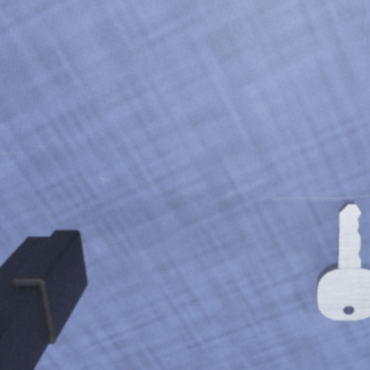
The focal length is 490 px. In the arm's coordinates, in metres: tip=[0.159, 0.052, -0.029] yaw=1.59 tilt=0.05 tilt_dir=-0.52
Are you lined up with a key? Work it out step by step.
Key: at (348, 275)
Where the gripper would land: (257, 224)
Gap right in the image ≈ 0.031 m
Gap up in the image ≈ -0.017 m
Image right, in the arm's axes = (cos(yaw), sin(yaw)) = (cos(1.59), sin(1.59)) = (-0.019, 1.000)
Image up, in the arm's axes = (-sin(yaw), cos(yaw)) = (-1.000, -0.019)
Move = gap right * image right + gap up * image up = 0.031 * (-0.019, 1.000) + (-0.017) * (-1.000, -0.019) = (0.016, 0.031) m
Target = tip + move = (0.159, 0.052) + (0.016, 0.031) = (0.175, 0.083) m
Length of the move = sqrt(0.016^2 + 0.031^2) = 0.035 m
Lined up (within 0.02 m)? 0.035 >= 0.02, so no
